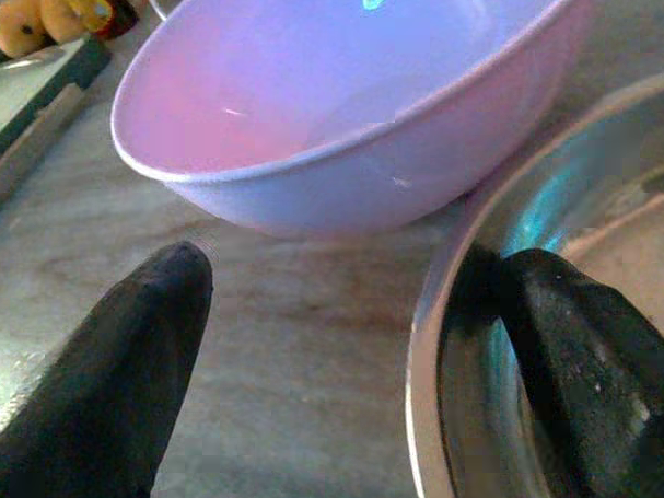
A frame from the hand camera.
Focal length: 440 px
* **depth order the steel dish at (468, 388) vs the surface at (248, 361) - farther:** the surface at (248, 361)
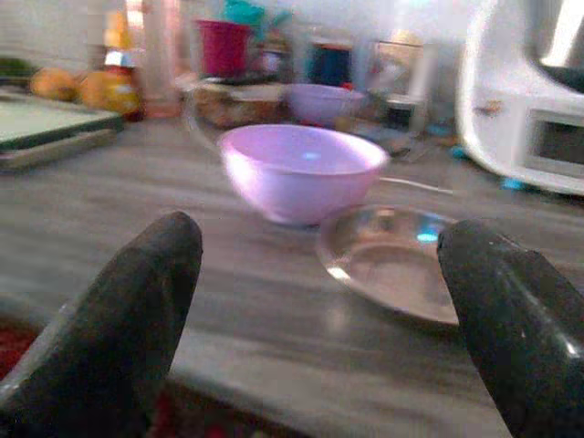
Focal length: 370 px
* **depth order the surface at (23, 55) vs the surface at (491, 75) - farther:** the surface at (23, 55)
